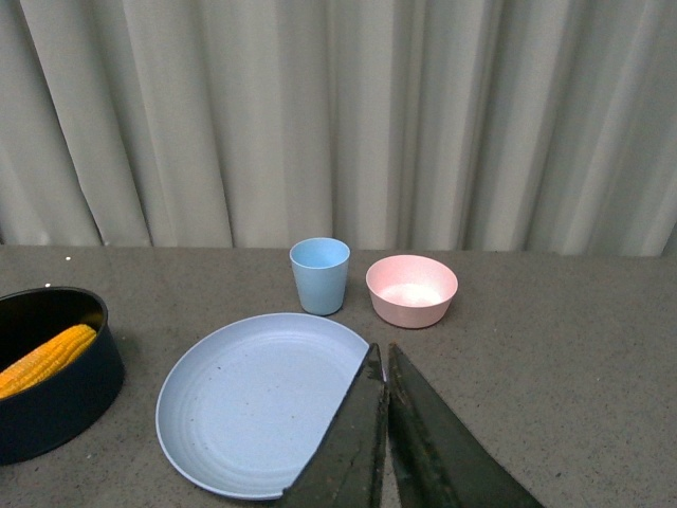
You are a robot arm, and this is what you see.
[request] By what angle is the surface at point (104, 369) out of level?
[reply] approximately 89°
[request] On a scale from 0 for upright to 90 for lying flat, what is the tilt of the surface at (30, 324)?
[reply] approximately 4°
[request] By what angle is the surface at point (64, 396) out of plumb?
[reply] approximately 5°
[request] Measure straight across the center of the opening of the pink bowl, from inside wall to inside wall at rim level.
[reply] approximately 11 cm
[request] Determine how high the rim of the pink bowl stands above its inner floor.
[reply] approximately 4 cm
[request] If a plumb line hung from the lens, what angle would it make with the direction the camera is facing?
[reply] approximately 60°
